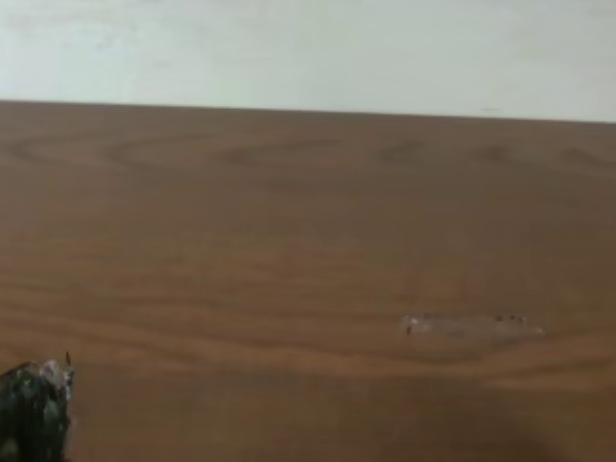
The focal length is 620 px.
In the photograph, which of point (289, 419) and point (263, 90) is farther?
point (263, 90)

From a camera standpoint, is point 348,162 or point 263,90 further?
point 263,90

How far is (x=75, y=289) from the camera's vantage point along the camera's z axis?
1.291 feet

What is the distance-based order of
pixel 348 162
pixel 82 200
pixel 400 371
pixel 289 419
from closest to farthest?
pixel 289 419, pixel 400 371, pixel 82 200, pixel 348 162

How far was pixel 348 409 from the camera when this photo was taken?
1.005ft

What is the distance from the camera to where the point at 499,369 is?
324 mm

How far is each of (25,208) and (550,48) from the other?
466 mm

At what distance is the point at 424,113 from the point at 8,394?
0.55 metres

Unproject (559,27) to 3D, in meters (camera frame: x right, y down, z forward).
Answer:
(0.230, -0.186, 0.537)

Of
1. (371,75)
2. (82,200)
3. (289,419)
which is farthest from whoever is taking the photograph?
(371,75)

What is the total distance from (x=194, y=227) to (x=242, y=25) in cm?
23.2

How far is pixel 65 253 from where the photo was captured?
0.42m

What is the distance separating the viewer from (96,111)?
629mm

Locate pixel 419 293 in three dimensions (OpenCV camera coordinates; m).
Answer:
(0.069, 0.038, 0.378)

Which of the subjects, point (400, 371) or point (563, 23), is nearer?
point (400, 371)

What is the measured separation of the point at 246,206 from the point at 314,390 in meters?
0.19

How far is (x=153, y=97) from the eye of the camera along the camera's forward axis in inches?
24.88

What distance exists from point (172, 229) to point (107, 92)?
25.8 centimetres

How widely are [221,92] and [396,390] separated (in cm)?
39.7

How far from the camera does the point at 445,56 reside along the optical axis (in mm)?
567

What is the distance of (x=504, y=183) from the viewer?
48.8cm

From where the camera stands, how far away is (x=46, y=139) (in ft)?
1.89

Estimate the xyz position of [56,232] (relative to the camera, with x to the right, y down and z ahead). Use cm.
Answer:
(-17.5, 0.1, 44.8)
